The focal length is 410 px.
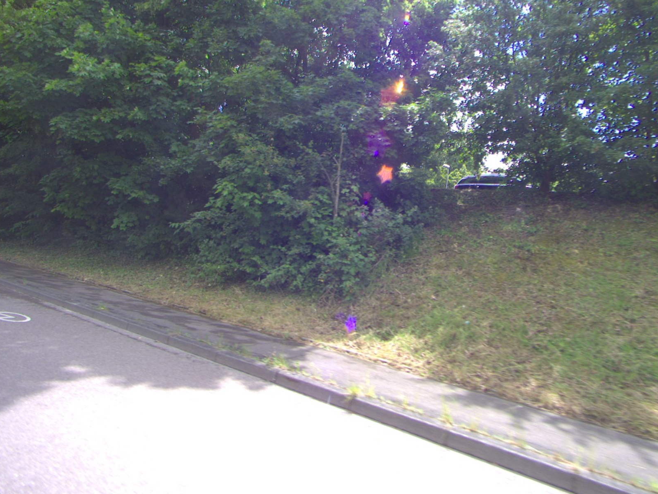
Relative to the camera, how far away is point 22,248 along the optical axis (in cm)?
1496

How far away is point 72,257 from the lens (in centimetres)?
1329

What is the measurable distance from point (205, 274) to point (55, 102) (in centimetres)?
568

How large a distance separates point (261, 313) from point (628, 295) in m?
6.45

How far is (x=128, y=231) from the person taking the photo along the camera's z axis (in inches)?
482

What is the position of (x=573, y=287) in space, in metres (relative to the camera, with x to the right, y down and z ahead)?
(4.50, 0.71, 7.19)

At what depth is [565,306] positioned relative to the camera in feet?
21.6

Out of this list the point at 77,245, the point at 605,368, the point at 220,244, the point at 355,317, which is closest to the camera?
the point at 605,368

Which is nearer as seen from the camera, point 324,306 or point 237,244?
point 324,306

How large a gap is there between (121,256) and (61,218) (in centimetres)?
418

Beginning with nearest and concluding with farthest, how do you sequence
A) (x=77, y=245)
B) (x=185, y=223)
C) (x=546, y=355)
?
(x=546, y=355) < (x=185, y=223) < (x=77, y=245)

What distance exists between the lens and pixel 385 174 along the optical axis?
11524mm

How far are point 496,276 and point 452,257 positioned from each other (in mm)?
1264

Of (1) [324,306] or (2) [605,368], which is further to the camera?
(1) [324,306]

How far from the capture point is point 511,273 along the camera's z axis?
7979 mm

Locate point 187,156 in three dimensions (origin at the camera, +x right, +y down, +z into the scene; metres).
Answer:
(-3.58, -2.21, 10.63)

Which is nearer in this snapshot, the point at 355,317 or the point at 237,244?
the point at 355,317

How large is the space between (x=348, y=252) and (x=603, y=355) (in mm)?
4692

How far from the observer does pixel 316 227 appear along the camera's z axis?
870 centimetres

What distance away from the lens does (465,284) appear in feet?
25.7

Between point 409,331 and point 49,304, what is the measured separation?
6.47 metres

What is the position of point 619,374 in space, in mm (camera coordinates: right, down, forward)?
(3648, 1542, 4860)

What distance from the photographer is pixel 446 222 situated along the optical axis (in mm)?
10728
